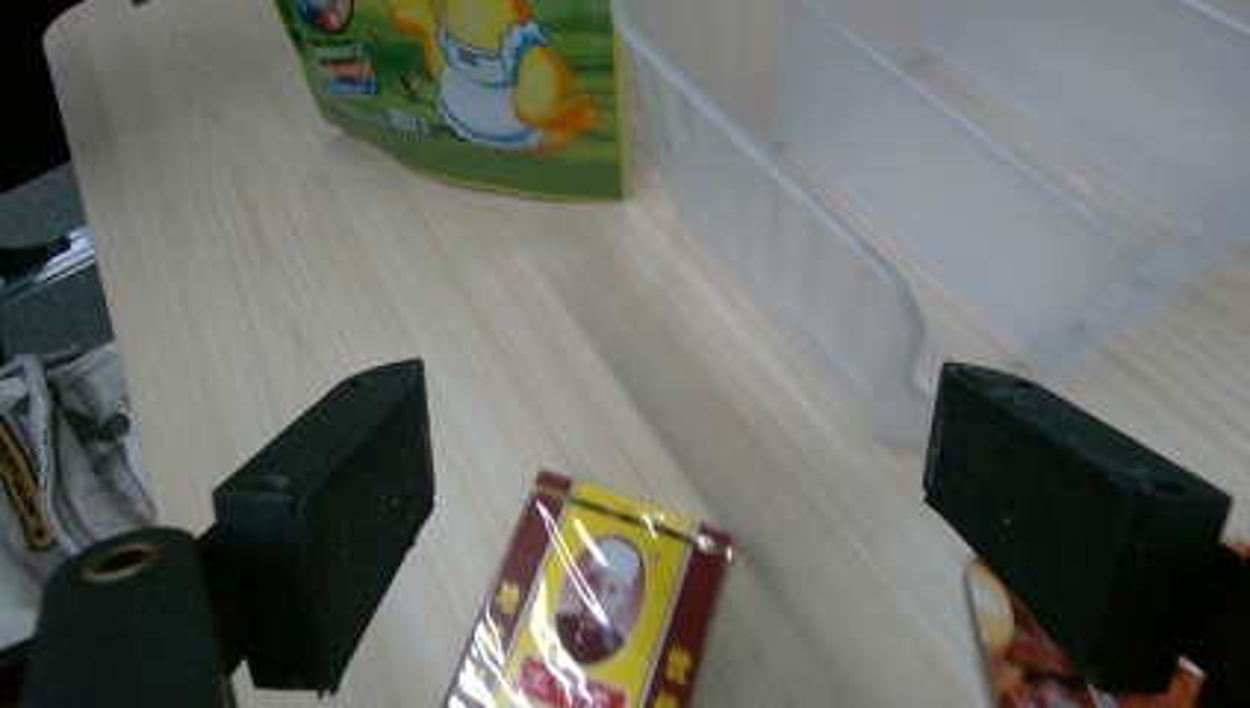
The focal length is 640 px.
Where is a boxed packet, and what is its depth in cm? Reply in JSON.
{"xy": [588, 638], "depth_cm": 16.3}
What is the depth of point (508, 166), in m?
0.250
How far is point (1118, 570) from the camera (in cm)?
6.6
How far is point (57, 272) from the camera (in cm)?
112.0
